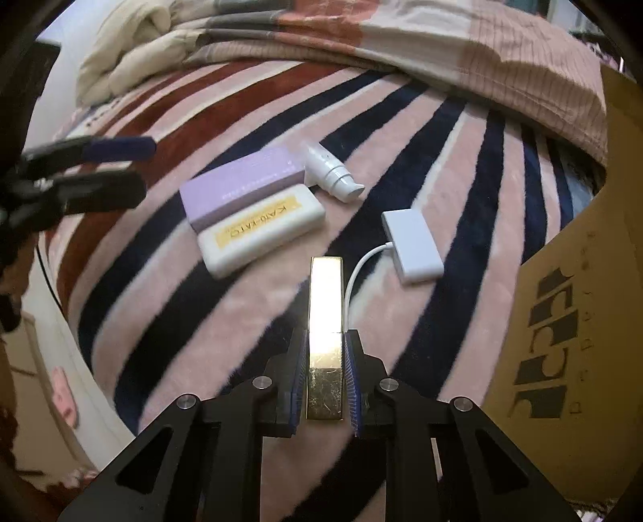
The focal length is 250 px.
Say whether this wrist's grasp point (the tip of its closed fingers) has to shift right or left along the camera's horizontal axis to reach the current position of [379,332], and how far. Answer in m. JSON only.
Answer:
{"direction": "right", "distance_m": 0.032}

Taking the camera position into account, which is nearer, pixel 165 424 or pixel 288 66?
pixel 165 424

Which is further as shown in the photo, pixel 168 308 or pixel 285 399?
pixel 168 308

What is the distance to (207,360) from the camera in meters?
0.130

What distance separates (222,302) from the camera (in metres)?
0.146

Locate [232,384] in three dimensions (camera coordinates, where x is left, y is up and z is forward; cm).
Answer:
(5.0, -6.3, 12.4)

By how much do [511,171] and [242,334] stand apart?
1.053 feet

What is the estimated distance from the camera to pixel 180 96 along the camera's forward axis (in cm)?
27.2

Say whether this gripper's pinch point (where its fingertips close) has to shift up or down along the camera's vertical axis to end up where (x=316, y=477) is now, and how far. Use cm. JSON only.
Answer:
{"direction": "down", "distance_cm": 7.4}

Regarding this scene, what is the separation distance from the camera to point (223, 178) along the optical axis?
0.154 metres

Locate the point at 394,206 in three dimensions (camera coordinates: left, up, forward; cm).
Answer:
(-5.6, 5.1, 17.7)

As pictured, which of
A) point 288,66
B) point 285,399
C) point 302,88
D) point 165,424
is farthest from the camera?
point 288,66

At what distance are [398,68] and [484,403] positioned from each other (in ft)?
1.456

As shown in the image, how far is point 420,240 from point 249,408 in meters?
0.136

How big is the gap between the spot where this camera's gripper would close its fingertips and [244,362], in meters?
0.047

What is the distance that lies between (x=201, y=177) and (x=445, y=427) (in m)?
0.196

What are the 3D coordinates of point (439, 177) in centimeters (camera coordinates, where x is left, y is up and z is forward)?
(-10.6, 8.7, 19.2)

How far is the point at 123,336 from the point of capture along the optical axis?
131 mm

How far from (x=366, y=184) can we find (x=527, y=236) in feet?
0.529

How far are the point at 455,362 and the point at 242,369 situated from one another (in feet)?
0.414

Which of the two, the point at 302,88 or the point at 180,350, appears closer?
the point at 180,350

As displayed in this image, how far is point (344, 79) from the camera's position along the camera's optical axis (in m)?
0.286

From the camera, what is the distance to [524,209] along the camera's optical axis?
0.183 m

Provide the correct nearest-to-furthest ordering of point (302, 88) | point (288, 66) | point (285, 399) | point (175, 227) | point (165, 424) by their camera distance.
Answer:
point (165, 424) → point (285, 399) → point (175, 227) → point (302, 88) → point (288, 66)

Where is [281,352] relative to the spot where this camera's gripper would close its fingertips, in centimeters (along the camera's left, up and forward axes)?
(2.3, -0.8, 0.4)

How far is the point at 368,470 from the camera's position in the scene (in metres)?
0.101

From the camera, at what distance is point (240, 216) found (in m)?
0.153
